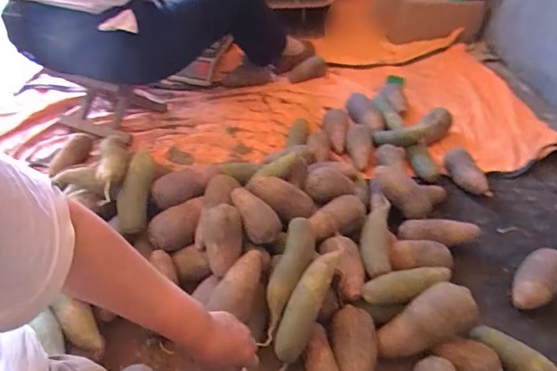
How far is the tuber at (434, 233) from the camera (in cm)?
98.1
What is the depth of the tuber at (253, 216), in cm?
84.7
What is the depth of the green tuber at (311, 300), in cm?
77.5
